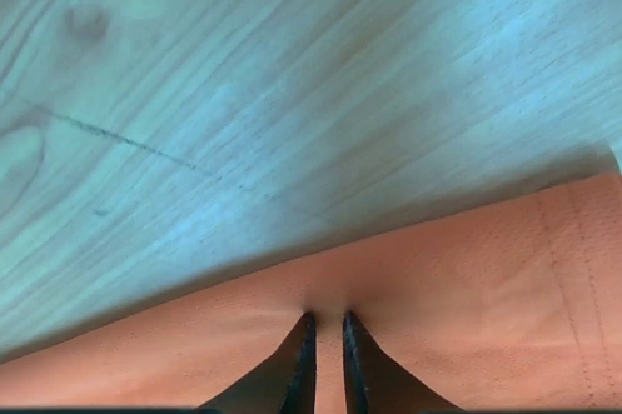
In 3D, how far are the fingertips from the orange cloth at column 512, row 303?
about 5.4 cm
